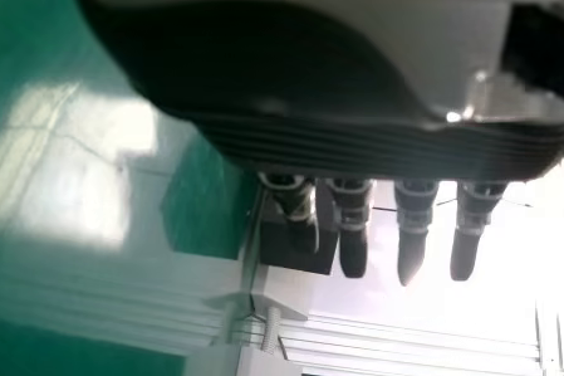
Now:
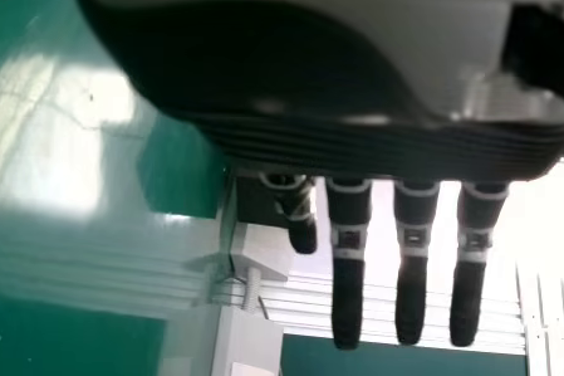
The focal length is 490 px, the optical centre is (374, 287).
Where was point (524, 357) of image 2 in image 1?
out of view
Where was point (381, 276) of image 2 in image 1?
[399, 318]
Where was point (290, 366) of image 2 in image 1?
out of view
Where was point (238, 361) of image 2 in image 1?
out of view
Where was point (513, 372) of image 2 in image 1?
out of view
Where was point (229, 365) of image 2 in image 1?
out of view
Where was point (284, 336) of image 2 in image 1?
out of view
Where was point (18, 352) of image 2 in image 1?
out of view
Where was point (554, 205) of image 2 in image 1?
out of view
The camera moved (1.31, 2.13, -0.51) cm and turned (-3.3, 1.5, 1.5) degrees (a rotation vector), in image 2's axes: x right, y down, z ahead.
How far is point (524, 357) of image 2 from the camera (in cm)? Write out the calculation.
In image 1: out of view, so can't triangulate
Depth by eye ≈ 86.2 cm
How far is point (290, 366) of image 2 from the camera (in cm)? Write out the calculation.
In image 1: out of view, so can't triangulate
Depth by eye ≈ 75.3 cm
